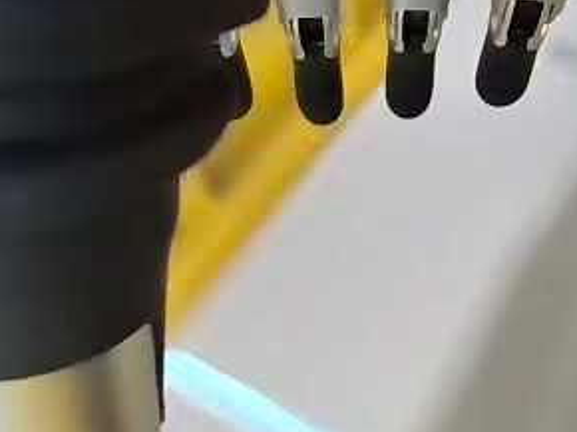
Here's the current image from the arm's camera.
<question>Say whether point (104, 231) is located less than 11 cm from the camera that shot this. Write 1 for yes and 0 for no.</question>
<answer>1</answer>
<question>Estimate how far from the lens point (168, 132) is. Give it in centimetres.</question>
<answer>6</answer>
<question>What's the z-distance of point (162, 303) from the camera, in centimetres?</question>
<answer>8</answer>
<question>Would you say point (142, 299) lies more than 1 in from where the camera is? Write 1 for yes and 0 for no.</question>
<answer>1</answer>
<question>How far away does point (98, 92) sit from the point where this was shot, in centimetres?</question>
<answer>6</answer>
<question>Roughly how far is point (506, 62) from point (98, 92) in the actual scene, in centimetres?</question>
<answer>14</answer>
